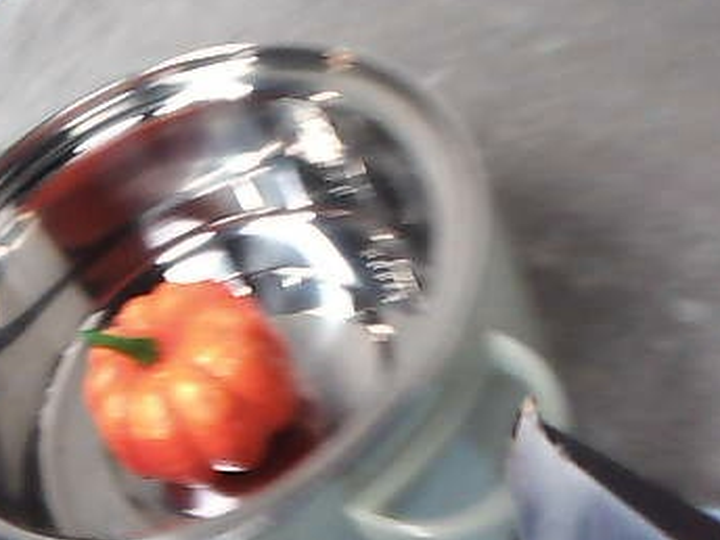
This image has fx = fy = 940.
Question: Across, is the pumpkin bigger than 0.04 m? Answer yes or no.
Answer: yes

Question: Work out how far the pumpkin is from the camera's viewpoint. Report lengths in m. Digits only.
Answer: 0.338

